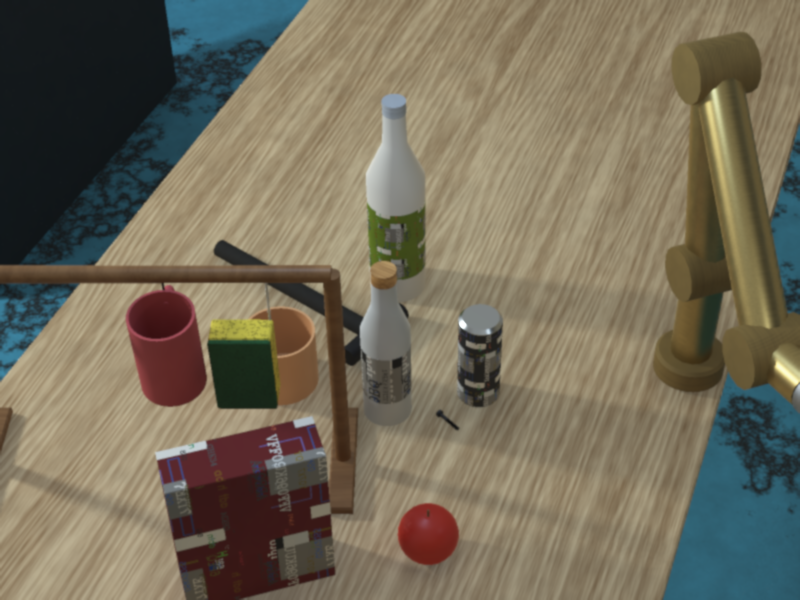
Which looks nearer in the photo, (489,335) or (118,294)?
(489,335)

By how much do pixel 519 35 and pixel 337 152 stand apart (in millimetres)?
439

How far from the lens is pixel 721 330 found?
1.83 meters

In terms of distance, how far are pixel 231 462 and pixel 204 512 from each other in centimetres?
5.9

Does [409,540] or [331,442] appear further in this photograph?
[331,442]

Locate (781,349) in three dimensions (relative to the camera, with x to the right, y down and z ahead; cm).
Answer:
(39.4, 5.1, 143.6)

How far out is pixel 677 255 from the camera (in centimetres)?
164.1

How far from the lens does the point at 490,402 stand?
1.73 meters

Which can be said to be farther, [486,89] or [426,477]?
[486,89]

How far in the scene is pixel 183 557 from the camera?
145.4cm

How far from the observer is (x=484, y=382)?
1.70m

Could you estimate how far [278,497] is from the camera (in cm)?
143.5

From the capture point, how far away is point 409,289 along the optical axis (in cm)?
186.7

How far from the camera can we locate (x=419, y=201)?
1779 millimetres

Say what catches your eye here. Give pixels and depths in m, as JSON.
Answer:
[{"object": "box", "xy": [249, 511], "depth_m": 1.436}, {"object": "sponge", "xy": [244, 364], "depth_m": 1.509}]

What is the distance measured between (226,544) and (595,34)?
1.25 meters

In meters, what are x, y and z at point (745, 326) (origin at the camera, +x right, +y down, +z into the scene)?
(0.362, 0.028, 1.459)

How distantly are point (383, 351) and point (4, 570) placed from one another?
49.4cm
